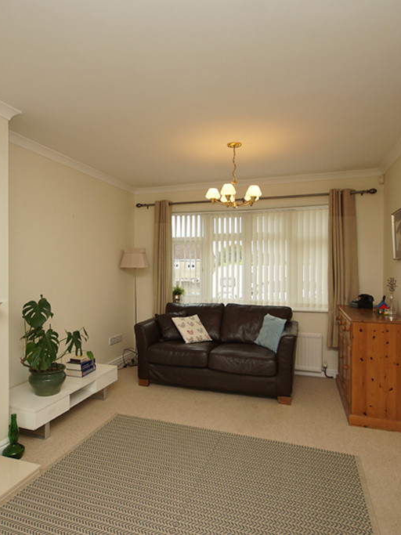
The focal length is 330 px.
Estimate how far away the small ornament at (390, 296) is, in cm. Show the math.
Endpoints: (391, 276), (391, 320)
Real span: about 39.2 cm
Apparent span = 320 - 276 = 44 px
Depth = focal length * real span / apparent span = 330 * 39.2 / 44 = 294.0 cm
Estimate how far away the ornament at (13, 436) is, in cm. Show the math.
Endpoints: (15, 413), (6, 456)
Real span: about 30.8 cm
Apparent span = sqrt((15 - 6)^2 + (456 - 413)^2) = 44 px
Depth = focal length * real span / apparent span = 330 * 30.8 / 44 = 231.0 cm
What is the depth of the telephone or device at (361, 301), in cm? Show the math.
Endpoints: (349, 303), (373, 305)
Real span: about 26.6 cm
Apparent span = sqrt((373 - 349)^2 + (305 - 303)^2) = 24 px
Depth = focal length * real span / apparent span = 330 * 26.6 / 24 = 365.8 cm
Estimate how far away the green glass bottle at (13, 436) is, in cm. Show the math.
Endpoints: (16, 414), (6, 457)
Real span: about 30.6 cm
Apparent span = sqrt((16 - 6)^2 + (457 - 414)^2) = 44 px
Depth = focal length * real span / apparent span = 330 * 30.6 / 44 = 229.5 cm
